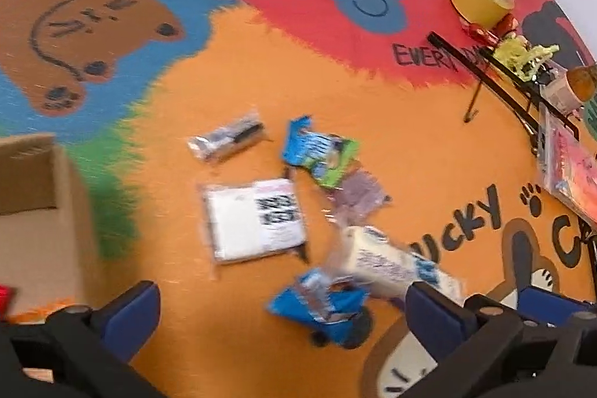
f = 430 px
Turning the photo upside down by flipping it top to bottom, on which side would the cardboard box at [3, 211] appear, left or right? Left.
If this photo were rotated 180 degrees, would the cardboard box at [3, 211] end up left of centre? No.
